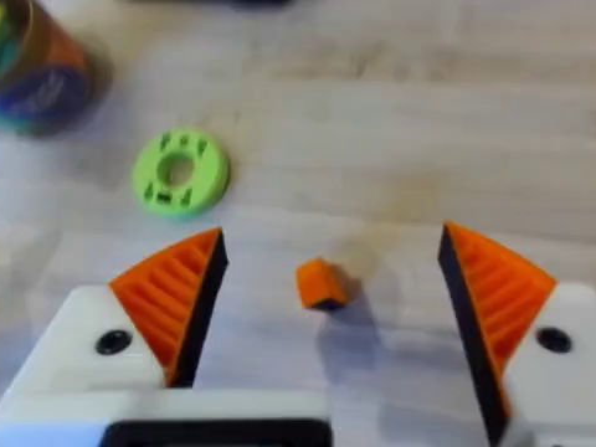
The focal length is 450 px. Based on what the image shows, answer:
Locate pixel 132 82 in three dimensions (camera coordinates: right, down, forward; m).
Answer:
(-0.174, -0.149, 0.490)

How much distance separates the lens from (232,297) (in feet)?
1.323

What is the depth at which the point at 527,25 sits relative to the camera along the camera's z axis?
39.7cm

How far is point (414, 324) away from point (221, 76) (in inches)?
12.00

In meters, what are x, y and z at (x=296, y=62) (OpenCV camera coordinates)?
(-0.002, -0.159, 0.447)

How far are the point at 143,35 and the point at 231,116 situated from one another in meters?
0.153

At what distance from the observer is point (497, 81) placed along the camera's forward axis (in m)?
0.390

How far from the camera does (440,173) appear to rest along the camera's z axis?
0.383 metres

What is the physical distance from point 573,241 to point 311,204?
215mm

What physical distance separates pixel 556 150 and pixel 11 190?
528 mm

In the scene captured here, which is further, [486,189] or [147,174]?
[147,174]

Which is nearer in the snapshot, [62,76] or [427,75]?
[427,75]

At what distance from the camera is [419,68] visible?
41.2cm

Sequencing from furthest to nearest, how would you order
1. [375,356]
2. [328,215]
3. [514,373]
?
[328,215], [375,356], [514,373]

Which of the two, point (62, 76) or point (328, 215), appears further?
point (62, 76)

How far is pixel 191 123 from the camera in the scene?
458mm

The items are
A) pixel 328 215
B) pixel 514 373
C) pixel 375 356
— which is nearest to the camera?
pixel 514 373

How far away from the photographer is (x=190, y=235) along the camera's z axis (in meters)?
0.427

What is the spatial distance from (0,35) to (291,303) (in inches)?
13.91

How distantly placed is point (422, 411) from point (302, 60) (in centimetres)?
33.4

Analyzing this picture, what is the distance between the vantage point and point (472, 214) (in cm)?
36.8

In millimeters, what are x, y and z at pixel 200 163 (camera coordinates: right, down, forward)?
(-89, -55, 422)

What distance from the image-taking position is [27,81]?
0.419 meters
